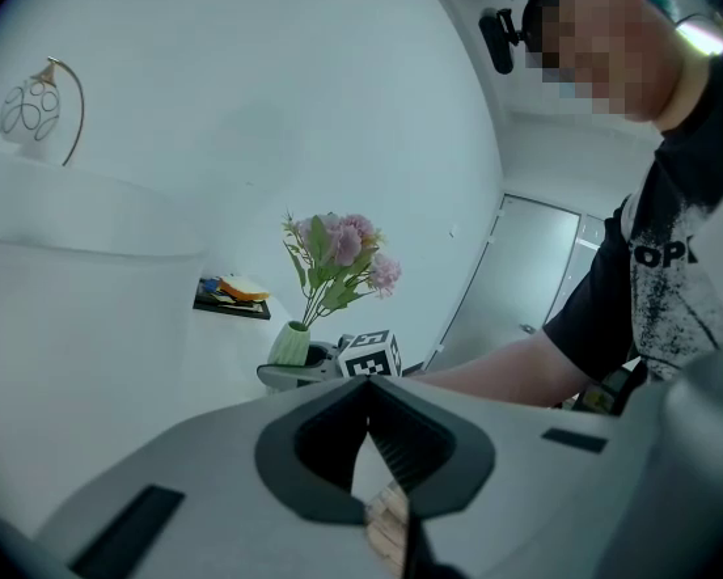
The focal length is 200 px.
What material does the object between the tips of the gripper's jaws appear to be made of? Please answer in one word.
Wood
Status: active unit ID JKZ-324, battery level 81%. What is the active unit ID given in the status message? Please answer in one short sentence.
The active unit ID is JKZ-324.
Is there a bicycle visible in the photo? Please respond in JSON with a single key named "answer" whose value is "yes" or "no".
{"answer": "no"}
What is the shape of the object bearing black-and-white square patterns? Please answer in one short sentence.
The object is shaped like a cube.
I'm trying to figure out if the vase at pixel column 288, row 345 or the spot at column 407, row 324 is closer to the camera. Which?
the vase at pixel column 288, row 345
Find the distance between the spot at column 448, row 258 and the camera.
1515 millimeters
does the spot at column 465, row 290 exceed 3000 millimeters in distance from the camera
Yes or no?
no
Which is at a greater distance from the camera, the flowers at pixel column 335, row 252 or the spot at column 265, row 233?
the spot at column 265, row 233
